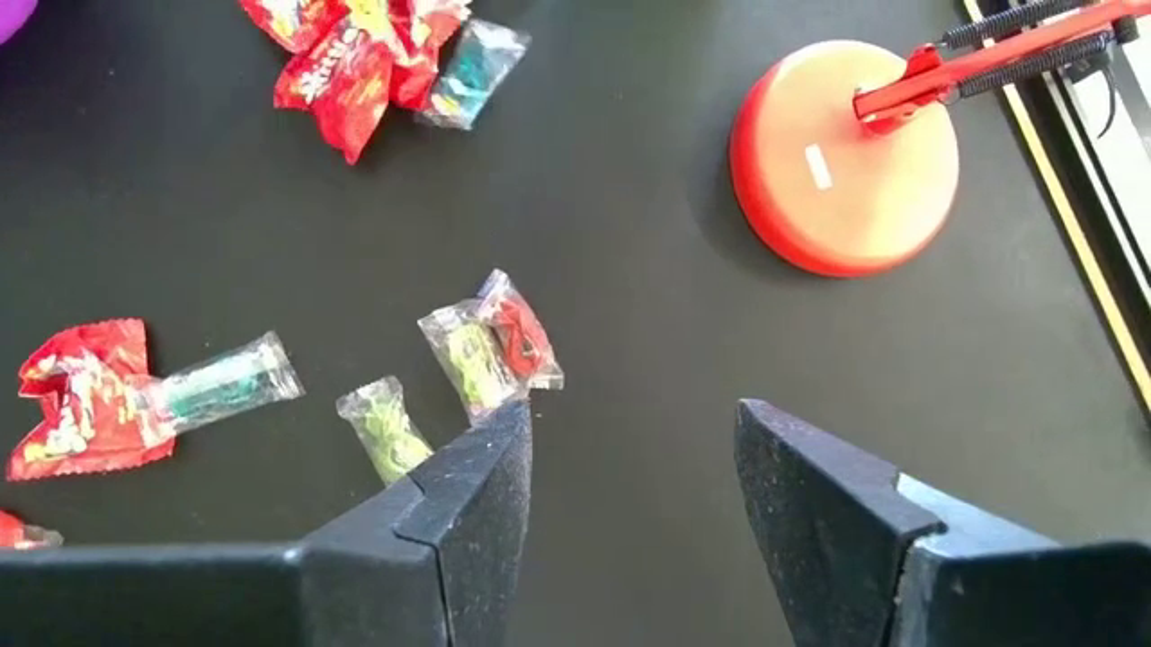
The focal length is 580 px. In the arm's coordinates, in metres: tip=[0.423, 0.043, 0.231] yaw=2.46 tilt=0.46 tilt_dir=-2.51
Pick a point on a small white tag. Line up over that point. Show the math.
Small white tag: pixel (813, 151)
Going straight down, the gripper lands at: (556, 387)
Offset right in the picture ≈ 0.153 m
Offset up in the picture ≈ 0.142 m
Picture right, in the arm's axes = (cos(yaw), sin(yaw)) = (cos(2.46), sin(2.46)) = (-0.777, 0.630)
Picture up, in the arm's axes = (-sin(yaw), cos(yaw)) = (-0.630, -0.777)
Move = offset right · picture right + offset up · picture up = 0.153 · (-0.777, 0.630) + 0.142 · (-0.630, -0.777) = (-0.208, -0.014) m
Target = tip + move = (0.423, 0.043) + (-0.208, -0.014) = (0.215, 0.029) m
Distance to move = √((-0.208)² + (-0.014)²) = 0.208 m
Lined up already (within 0.02 m)? 0.208 ≥ 0.02, so no
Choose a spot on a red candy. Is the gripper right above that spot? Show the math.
Red candy: pixel (85, 367)
Going straight down, the gripper lands at: (556, 387)
Offset right in the picture ≈ -0.236 m
Offset up in the picture ≈ 0.010 m
Picture right, in the arm's axes = (cos(yaw), sin(yaw)) = (cos(2.46), sin(2.46)) = (-0.777, 0.630)
Picture up, in the arm's axes = (-sin(yaw), cos(yaw)) = (-0.630, -0.777)
Move = offset right · picture right + offset up · picture up = -0.236 · (-0.777, 0.630) + 0.010 · (-0.630, -0.777) = (0.177, -0.156) m
Target = tip + move = (0.423, 0.043) + (0.177, -0.156) = (0.600, -0.113) m
Distance to move = √(0.177² + (-0.156)²) = 0.236 m
Lined up (within 0.02 m)? 0.236 ≥ 0.02, so no
